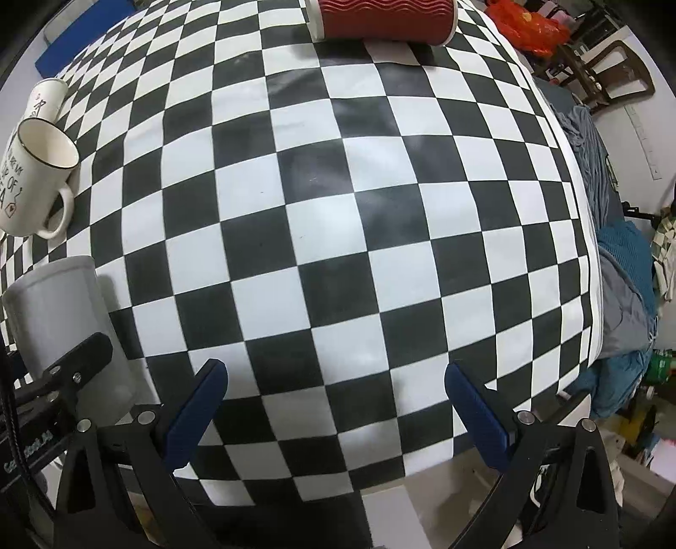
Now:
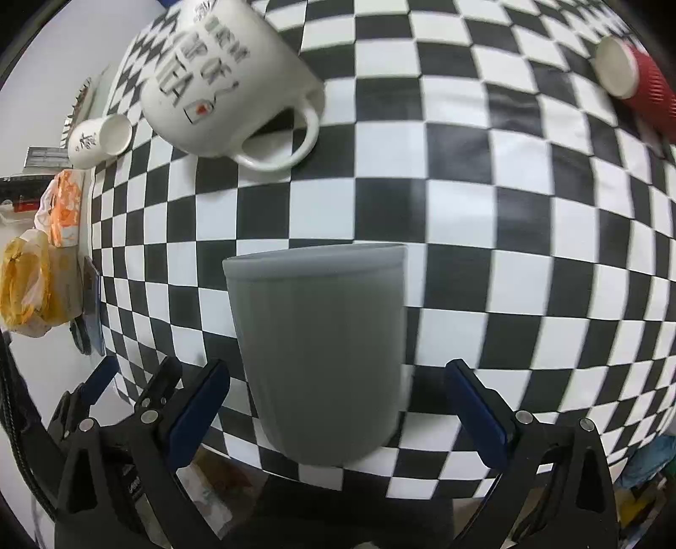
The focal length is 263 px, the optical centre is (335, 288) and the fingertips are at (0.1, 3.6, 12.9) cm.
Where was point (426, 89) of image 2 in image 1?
[130, 139]
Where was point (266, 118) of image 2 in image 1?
[51, 202]
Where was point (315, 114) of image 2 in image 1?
[70, 191]
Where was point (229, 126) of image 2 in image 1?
[27, 215]
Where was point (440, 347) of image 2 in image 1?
[154, 336]
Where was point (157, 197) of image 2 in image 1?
[19, 271]
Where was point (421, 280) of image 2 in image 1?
[127, 285]
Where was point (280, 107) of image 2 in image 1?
[54, 192]
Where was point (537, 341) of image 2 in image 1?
[236, 309]
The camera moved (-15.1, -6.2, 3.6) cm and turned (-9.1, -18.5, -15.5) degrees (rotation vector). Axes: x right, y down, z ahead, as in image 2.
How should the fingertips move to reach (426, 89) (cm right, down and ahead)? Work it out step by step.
Same point in image 1: (130, 139)
Lens distortion: too large to triangulate
Depth by eye ~ 13.5 cm
Right of the camera ~ 6.4 cm
Down from the camera ~ -13.8 cm
Offset = (right, down, depth) - fingertips = (6.4, -13.8, 13.5) - (0.1, 3.6, 12.9) = (6.3, -17.4, 0.6) cm
Between the fingers? no
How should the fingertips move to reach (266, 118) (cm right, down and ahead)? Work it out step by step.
Same point in image 1: (51, 202)
Lens distortion: too large to triangulate
Depth by eye ~ 14.4 cm
Right of the camera ~ -4.6 cm
Down from the camera ~ -11.3 cm
Offset = (right, down, depth) - fingertips = (-4.6, -11.3, 14.4) - (0.1, 3.6, 12.9) = (-4.7, -14.9, 1.5) cm
Between the fingers? no
